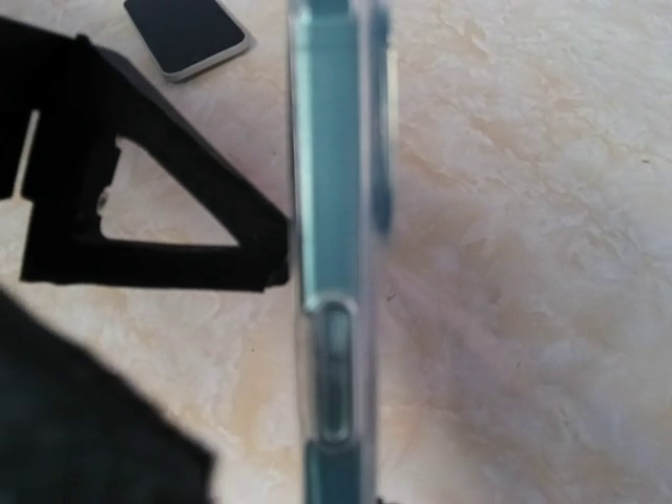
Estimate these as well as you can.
depth at the spot at (585, 84) ... 14 in
the spot at (195, 248) observed depth ... 5 in
depth reading for the spot at (294, 322) ... 11 in
depth reading for the spot at (507, 320) ... 11 in
Euclidean the spot at (616, 108)–the spot at (195, 248) ... 12 in
distance from the spot at (438, 214) to the spot at (230, 284) ... 8 in
